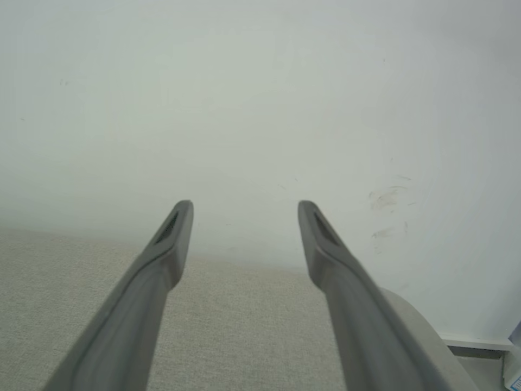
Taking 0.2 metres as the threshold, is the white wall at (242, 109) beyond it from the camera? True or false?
True.
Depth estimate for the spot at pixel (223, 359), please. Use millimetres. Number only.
287
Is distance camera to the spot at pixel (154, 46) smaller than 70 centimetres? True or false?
True.
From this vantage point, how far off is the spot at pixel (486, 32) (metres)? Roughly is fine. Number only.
0.50
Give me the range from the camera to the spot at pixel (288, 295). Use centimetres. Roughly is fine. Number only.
42
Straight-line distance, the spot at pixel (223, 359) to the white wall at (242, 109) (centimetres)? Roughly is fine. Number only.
43
